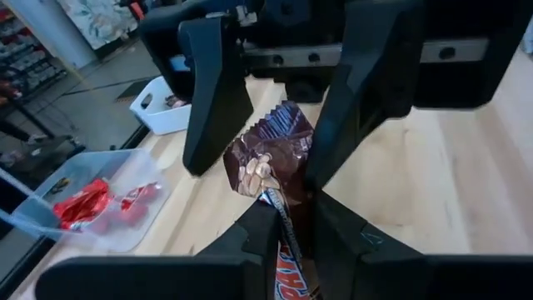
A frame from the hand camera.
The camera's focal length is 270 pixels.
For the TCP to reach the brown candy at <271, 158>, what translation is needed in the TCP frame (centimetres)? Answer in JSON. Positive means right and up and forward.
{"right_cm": -0.9, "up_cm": 2.1, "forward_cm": -0.8}

